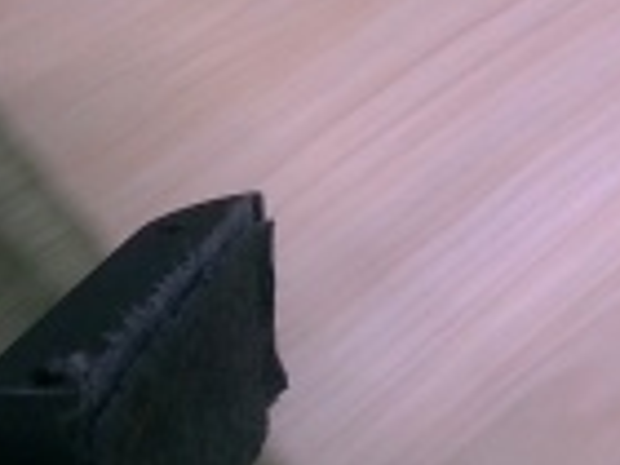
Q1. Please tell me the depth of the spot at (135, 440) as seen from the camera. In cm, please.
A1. About 7.4 centimeters from the camera.

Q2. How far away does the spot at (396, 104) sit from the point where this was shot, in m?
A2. Roughly 0.316 meters from the viewpoint.

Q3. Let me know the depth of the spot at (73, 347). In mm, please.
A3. The spot at (73, 347) sits about 74 millimeters away.

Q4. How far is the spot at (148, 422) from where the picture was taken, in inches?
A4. It's about 3.0 inches away.

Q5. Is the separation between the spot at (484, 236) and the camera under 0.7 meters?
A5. Yes

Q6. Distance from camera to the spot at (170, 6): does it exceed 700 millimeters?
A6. No

